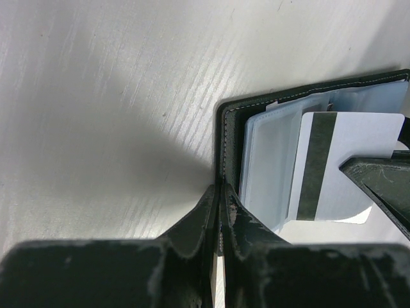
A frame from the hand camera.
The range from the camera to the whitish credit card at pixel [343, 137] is 154 millimetres.
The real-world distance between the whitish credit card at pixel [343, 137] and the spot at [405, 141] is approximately 83 millimetres.
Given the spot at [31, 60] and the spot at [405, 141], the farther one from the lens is the spot at [405, 141].
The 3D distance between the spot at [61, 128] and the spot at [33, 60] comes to 23 millimetres.
